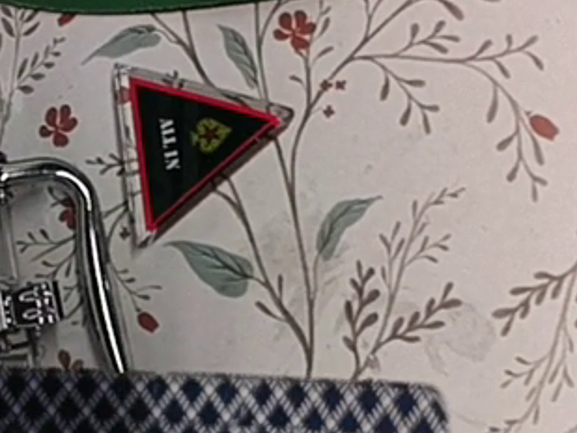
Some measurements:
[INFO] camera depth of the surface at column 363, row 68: 21.5 cm.
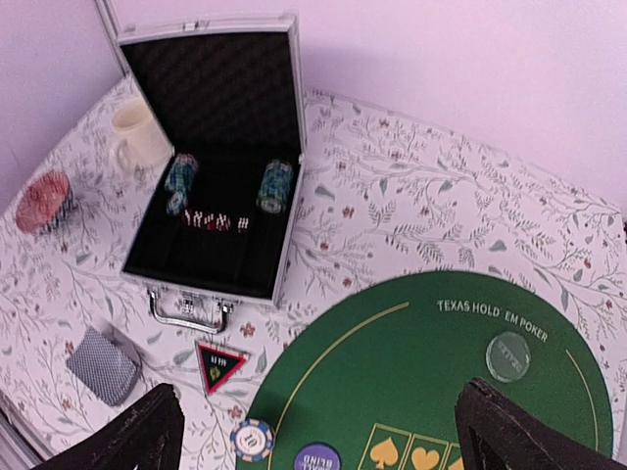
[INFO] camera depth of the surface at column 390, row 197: 45.8 cm.
